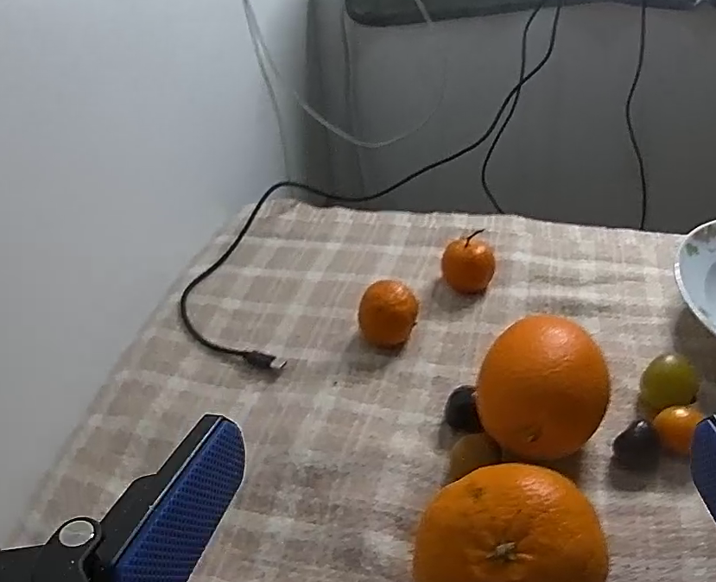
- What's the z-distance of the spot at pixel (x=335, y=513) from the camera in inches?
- 9.5 inches
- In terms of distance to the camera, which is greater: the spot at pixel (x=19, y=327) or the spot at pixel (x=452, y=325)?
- The spot at pixel (x=452, y=325)
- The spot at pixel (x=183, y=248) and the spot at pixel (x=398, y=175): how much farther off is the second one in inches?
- 11.5 inches
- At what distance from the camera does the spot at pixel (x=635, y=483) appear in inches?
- 9.0 inches
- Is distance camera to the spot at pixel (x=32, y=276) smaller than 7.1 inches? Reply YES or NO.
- NO
